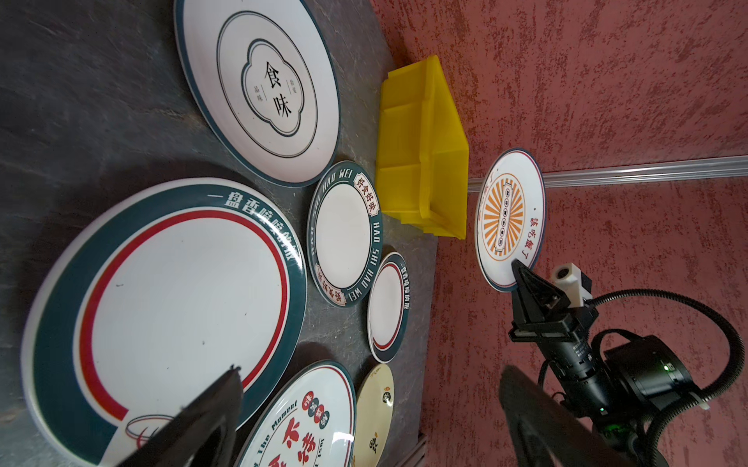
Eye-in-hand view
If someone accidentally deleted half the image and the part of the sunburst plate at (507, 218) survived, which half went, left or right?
left
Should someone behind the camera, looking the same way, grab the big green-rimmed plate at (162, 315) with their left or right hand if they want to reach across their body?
right
